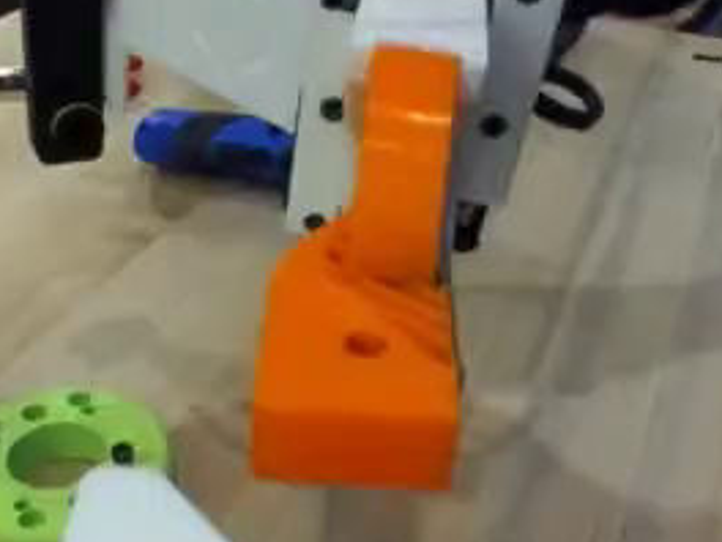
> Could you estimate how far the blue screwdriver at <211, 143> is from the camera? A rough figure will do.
24 inches.
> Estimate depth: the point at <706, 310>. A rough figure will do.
21 inches.
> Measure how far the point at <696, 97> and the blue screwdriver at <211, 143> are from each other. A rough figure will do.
16 inches.
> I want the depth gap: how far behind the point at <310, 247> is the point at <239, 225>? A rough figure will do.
14 inches.
